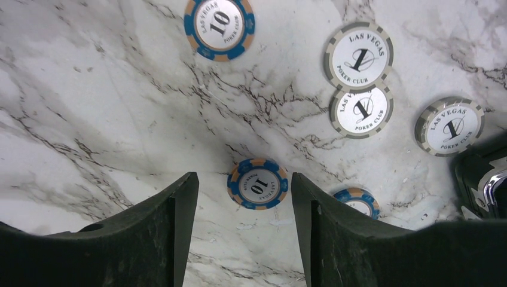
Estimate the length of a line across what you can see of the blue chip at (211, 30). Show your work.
Real size ≈ 3.9 cm
Edges: (185, 30), (254, 30)
Size in pixels = 254 − 185 = 69 px
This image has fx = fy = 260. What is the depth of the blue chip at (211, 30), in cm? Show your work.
Depth = focal length × real size ÷ size in pixels = 260 × 3.9 ÷ 69 = 14.7 cm
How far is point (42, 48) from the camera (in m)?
0.153
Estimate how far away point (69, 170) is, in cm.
18.6
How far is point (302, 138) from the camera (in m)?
0.175
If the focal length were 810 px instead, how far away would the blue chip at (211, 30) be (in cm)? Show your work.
Depth = focal length × real size ÷ size in pixels = 810 × 3.9 ÷ 69 = 45.8 cm
